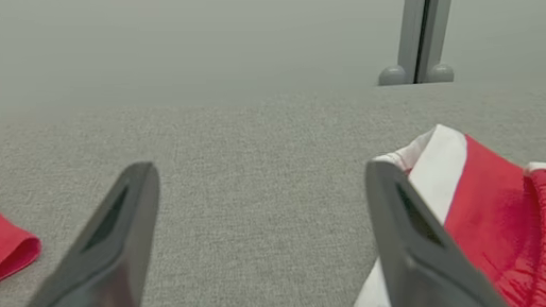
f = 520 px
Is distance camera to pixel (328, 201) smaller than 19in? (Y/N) Y
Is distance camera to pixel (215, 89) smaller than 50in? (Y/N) Y
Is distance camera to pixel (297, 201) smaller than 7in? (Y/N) N
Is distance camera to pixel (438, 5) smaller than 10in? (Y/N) N
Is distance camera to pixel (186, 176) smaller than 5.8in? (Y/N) N
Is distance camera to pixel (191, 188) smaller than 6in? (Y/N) N
